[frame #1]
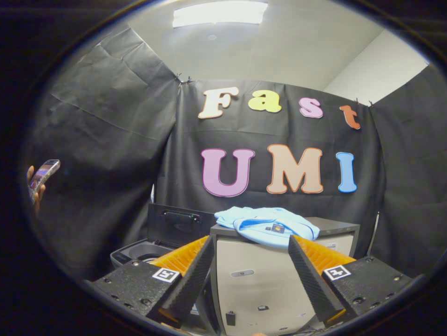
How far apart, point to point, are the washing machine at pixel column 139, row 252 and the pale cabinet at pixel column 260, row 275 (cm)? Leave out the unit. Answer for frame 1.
52
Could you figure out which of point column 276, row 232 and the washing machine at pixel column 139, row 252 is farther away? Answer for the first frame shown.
washing machine at pixel column 139, row 252
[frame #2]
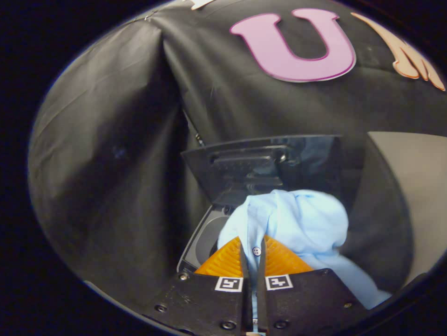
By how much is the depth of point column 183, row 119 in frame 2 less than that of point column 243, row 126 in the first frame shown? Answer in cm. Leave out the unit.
41
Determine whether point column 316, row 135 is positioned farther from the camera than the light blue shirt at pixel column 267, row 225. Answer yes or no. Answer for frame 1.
Yes.
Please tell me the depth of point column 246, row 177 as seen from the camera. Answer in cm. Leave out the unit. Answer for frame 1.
85
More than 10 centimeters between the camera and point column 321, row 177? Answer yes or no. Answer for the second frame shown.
Yes.
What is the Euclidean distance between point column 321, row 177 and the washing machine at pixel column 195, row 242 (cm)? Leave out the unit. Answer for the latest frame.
35
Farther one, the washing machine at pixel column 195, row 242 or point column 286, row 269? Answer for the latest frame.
washing machine at pixel column 195, row 242
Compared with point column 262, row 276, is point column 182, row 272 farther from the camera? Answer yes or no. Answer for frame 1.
No.
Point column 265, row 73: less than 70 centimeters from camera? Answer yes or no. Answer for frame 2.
Yes.
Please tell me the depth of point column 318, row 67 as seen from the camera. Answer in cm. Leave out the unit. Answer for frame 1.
142
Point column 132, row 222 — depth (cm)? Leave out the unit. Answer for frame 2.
38
